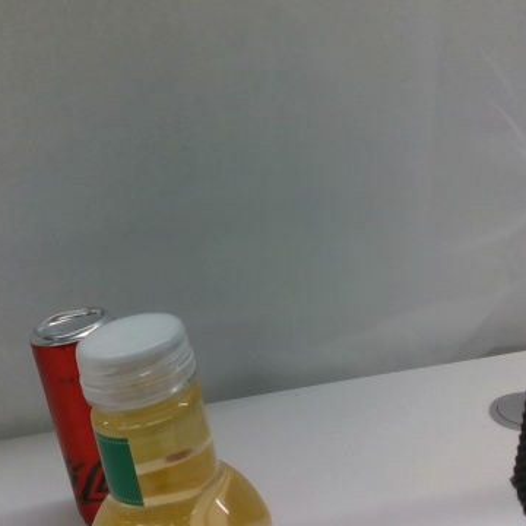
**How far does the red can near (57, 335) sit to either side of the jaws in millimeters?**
115 mm left

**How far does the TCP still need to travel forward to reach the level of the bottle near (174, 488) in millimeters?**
~80 mm

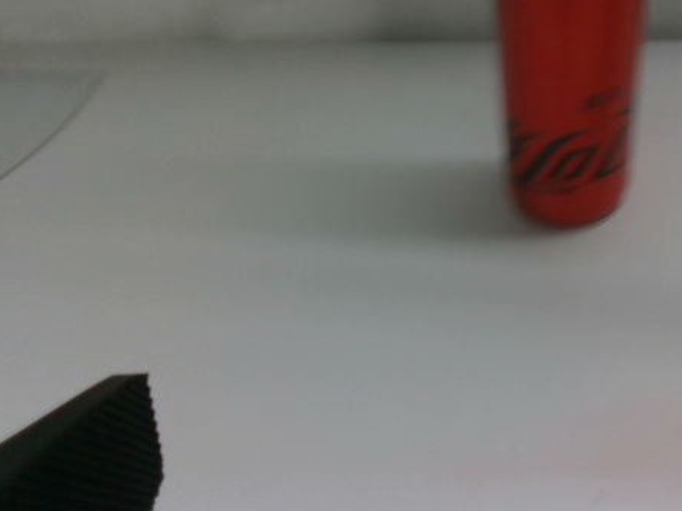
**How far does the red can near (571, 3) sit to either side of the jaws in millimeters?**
47 mm right

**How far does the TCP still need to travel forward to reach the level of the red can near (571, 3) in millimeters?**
~155 mm

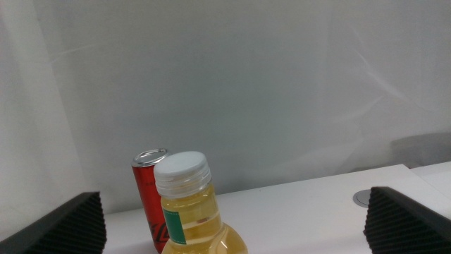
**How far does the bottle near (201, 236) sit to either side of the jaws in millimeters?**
22 mm left

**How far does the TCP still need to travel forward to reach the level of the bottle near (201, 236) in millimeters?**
~80 mm

